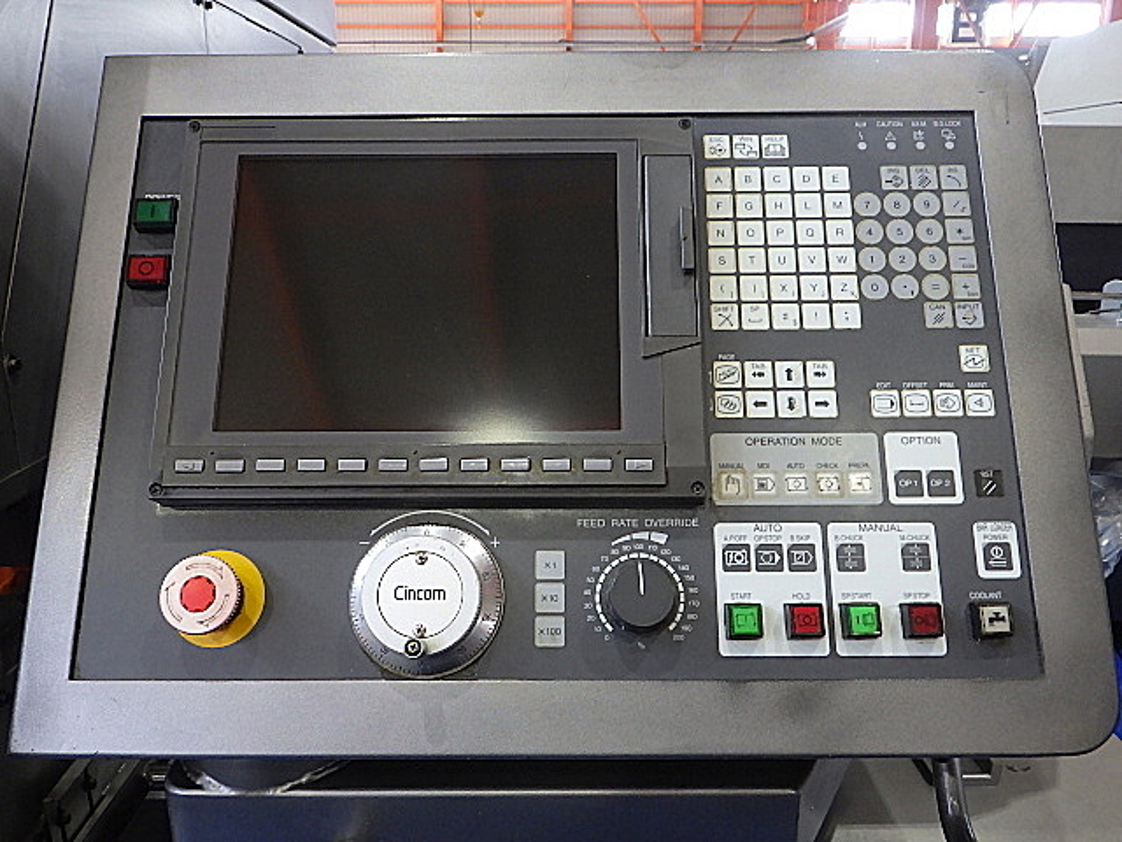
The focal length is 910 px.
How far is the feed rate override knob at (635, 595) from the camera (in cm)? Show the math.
Opposite edges: (600, 595), (679, 595)
Physical span ~ 4.1 cm
Span in the image = 679 - 600 = 79 px
Depth = focal length * physical span / span in the image = 910 * 4.1 / 79 = 47.2 cm
